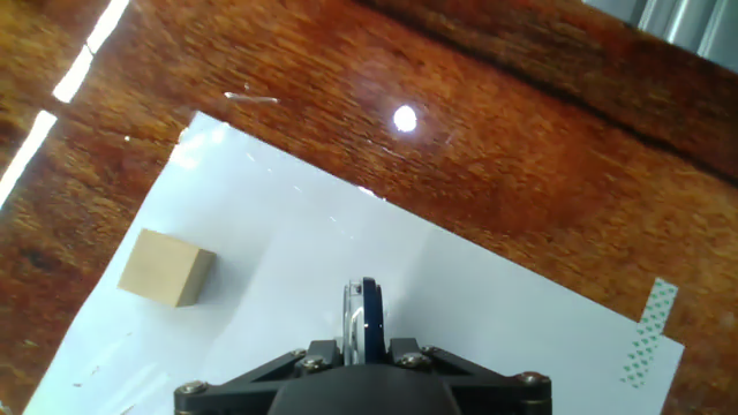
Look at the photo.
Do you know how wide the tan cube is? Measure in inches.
Roughly 1.4 in.
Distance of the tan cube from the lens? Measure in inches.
Its depth is about 9.8 in.
